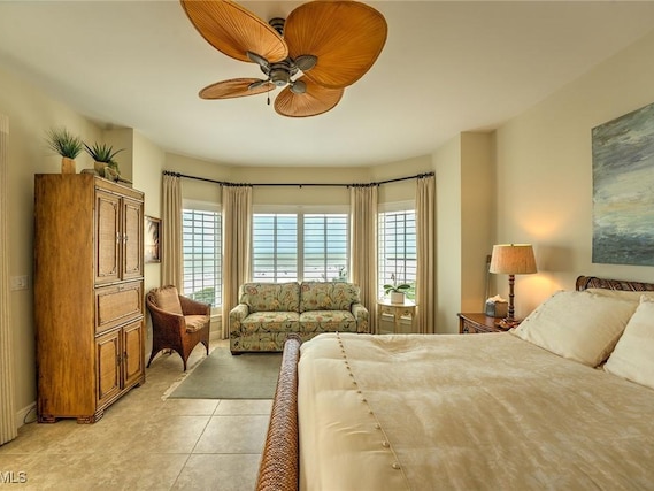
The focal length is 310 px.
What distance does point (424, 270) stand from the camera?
4688mm

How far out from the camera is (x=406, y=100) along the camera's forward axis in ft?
9.91

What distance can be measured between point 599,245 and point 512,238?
110 centimetres

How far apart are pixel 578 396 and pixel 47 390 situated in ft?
11.8

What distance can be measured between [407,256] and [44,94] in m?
4.74

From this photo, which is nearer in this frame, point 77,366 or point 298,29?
point 298,29

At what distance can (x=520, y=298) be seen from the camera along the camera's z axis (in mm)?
3462

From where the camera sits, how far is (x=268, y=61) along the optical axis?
168 centimetres

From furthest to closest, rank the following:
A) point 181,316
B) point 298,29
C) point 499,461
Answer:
point 181,316
point 298,29
point 499,461

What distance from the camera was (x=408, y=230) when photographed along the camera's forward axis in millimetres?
4975

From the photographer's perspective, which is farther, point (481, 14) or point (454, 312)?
point (454, 312)

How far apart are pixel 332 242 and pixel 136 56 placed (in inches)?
148

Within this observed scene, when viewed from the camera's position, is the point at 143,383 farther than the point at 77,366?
Yes

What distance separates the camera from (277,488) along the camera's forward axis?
2.83 ft

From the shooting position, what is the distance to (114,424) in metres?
2.48

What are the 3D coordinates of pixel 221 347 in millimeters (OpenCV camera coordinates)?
(-1564, 1507, 4490)

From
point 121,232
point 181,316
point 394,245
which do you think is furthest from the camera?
point 394,245

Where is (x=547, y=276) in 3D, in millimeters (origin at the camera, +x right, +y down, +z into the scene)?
(2115, 299, 3062)

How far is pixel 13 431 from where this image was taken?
223cm

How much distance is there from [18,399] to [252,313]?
8.55 feet

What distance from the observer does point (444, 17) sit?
6.39 feet

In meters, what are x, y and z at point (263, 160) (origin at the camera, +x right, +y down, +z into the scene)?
(-1.03, -1.37, 4.95)

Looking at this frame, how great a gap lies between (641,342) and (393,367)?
119 centimetres
